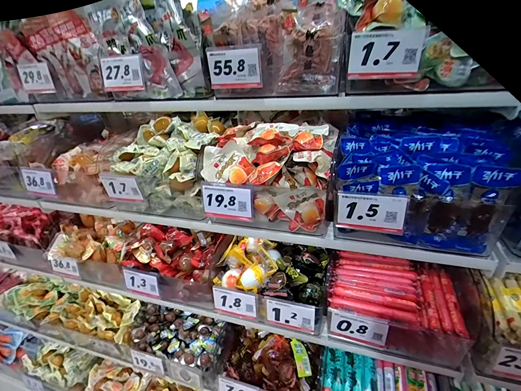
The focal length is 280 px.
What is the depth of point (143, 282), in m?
0.659
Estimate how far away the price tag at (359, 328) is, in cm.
50.6
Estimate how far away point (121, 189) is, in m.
0.586
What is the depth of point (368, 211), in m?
0.427
